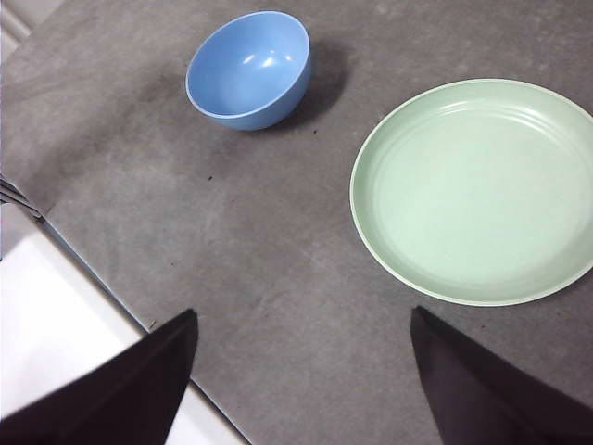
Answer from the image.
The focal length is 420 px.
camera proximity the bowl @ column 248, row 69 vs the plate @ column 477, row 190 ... the plate
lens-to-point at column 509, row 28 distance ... 40.8 cm
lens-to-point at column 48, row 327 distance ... 42.4 cm
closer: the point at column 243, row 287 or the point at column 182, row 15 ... the point at column 243, row 287
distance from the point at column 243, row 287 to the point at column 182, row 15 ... 40.8 cm
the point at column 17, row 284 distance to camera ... 45.9 cm
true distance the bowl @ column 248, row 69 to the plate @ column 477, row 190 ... 28.6 cm
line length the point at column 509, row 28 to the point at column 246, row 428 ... 43.5 cm
